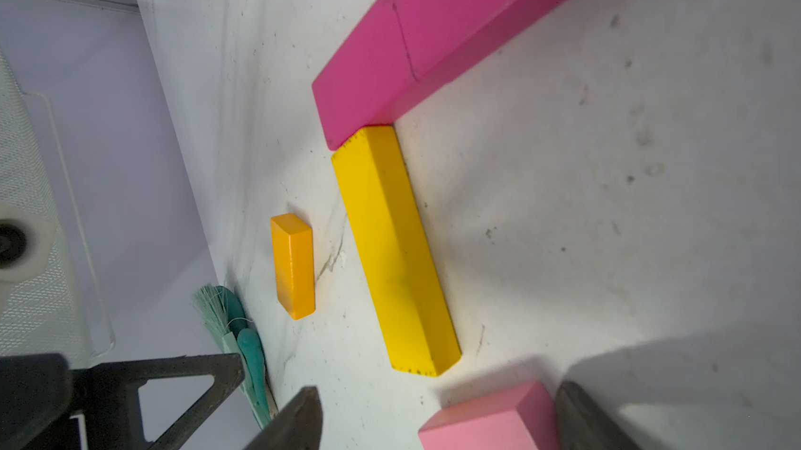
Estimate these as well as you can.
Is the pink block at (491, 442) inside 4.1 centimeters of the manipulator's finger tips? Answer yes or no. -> yes
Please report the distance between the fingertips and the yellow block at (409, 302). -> about 36 millimeters
